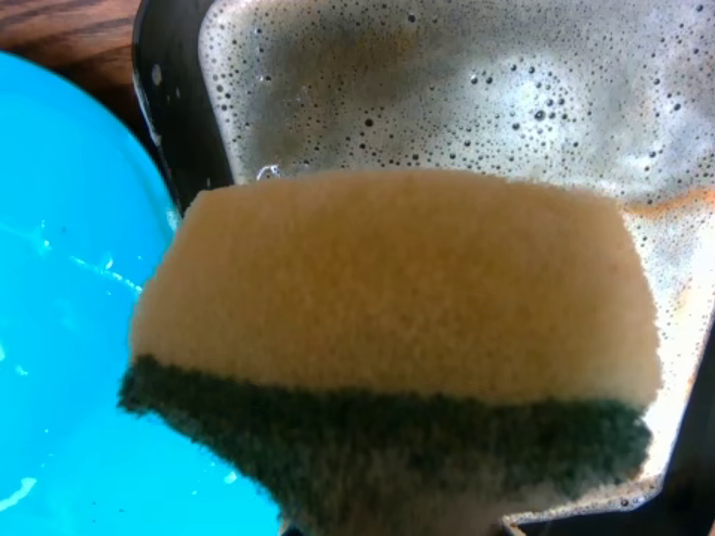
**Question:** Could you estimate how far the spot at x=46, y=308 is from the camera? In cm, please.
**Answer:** About 18.4 centimetres from the camera.

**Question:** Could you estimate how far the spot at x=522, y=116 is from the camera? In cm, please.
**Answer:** About 14.5 centimetres from the camera.

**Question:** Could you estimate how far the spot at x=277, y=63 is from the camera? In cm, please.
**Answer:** About 13.9 centimetres from the camera.

